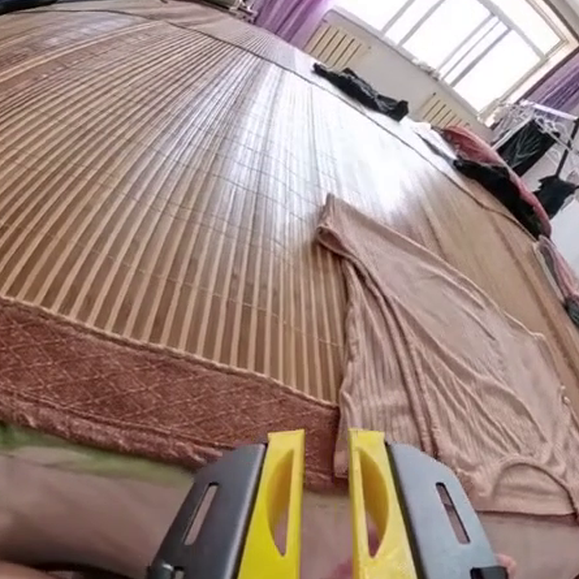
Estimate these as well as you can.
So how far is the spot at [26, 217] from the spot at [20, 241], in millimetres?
33 millimetres
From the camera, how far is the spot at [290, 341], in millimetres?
Maybe 349 millimetres.
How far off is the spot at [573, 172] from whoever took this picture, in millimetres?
I'd say 3104 millimetres.
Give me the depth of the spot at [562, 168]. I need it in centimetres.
It's roughly 303.5 centimetres from the lens.
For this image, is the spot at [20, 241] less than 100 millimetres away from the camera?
No.
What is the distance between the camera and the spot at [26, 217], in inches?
Roughly 11.6 inches.
